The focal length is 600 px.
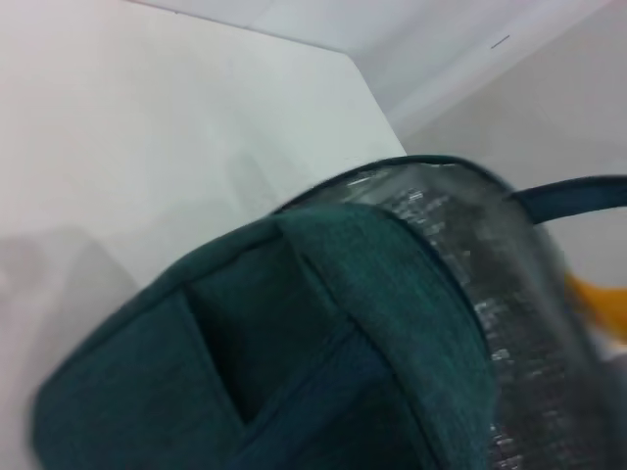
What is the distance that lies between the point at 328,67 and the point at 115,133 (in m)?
0.452

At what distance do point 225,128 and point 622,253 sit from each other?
131.2cm

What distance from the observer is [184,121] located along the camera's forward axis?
1.625 feet

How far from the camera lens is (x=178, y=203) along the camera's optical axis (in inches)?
17.37

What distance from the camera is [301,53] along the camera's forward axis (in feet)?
2.471

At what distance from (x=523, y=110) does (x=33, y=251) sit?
4.531ft

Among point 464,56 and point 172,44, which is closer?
point 172,44

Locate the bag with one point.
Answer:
[295, 343]

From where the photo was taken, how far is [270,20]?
0.648 meters

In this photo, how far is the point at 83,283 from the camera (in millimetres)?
344

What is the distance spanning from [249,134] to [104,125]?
175 mm

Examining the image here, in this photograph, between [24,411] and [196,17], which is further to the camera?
[196,17]

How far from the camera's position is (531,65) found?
144.9cm

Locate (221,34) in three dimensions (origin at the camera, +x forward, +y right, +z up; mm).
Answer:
(610, -86, 206)

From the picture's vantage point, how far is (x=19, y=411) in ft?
0.928

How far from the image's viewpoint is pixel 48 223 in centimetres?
34.4

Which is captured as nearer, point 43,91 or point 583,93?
point 43,91

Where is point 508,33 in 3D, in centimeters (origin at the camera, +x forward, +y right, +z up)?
(116.2, 38.9, 39.4)
